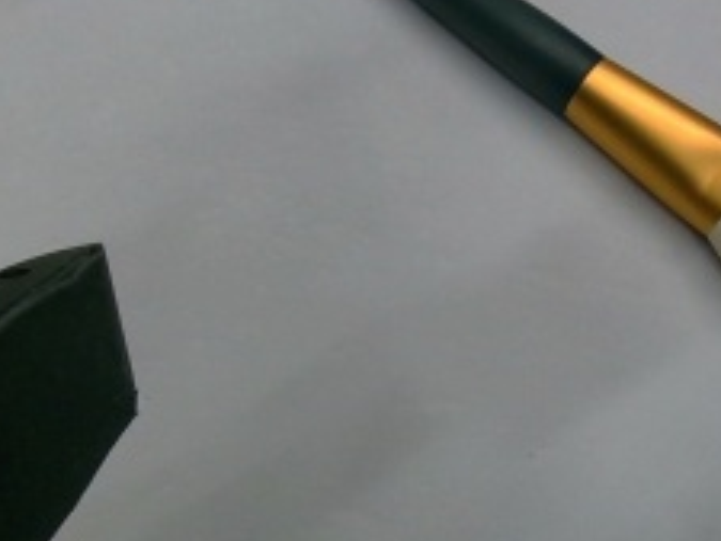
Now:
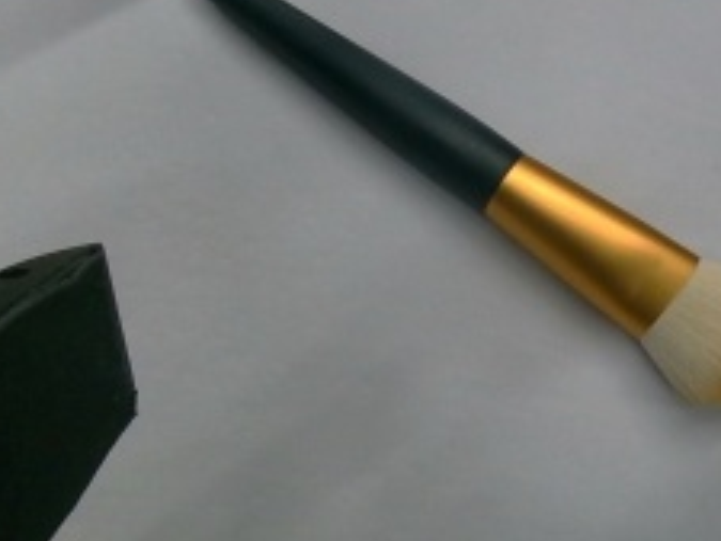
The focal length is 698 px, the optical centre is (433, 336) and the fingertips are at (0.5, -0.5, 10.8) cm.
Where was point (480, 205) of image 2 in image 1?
[560, 108]
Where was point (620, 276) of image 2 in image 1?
[691, 174]
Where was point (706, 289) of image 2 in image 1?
out of view
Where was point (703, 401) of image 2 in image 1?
out of view
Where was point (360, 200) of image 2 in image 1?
[444, 98]
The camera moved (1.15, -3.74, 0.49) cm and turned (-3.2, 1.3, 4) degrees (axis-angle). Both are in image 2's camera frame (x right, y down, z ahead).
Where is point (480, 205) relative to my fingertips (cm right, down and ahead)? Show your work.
Match in image 1: (560, 108)
Lens distortion: small
Without the rotation = (560, 108) rotated by (3.2, -1.3, -4) degrees = (528, 57)
Parallax in y = 57 - 205 = -148 px
Pixels from centre = 57 - 336 = -279 px
Depth = (focal length × move down - pixels from centre × move ahead) / parallax = (698 × (-3.74) - (-279) × 0.49) / (-148) = (-2610.52 - (-136.71)) / (-148) = -2473.81 / (-148) = 16.7 cm
Right of the camera = (x - centre x) × depth / focal length = (480 - 433) × 16.7 / 698 = 1.1 cm
Down from the camera = (y - centre y) × depth / focal length = (205 - 336) × 16.7 / 698 = -3.1 cm
From the fingertips = (right, down, depth) - fingertips = (1.1, -3.1, 16.7) - (0.5, -0.5, 10.8) = (0.6, -2.6, 5.9) cm
Between the fingers? no
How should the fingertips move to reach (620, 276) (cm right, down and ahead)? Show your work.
Match in image 1: (691, 174)
Lens distortion: small
Without the rotation = (691, 174) rotated by (3.2, -1.3, -4) degrees = (664, 117)
Parallax in y = 117 - 276 = -159 px
Pixels from centre = 117 - 336 = -219 px
Depth = (focal length × move down - pixels from centre × move ahead) / parallax = (698 × (-3.74) - (-219) × 0.49) / (-159) = (-2610.52 - (-107.31)) / (-159) = -2503.21 / (-159) = 15.7 cm
Right of the camera = (x - centre x) × depth / focal length = (620 - 433) × 15.7 / 698 = 4.2 cm
Down from the camera = (y - centre y) × depth / focal length = (276 - 336) × 15.7 / 698 = -1.3 cm
From the fingertips = (right, down, depth) - fingertips = (4.2, -1.3, 15.7) - (0.5, -0.5, 10.8) = (3.7, -0.8, 4.9) cm
Between the fingers? no
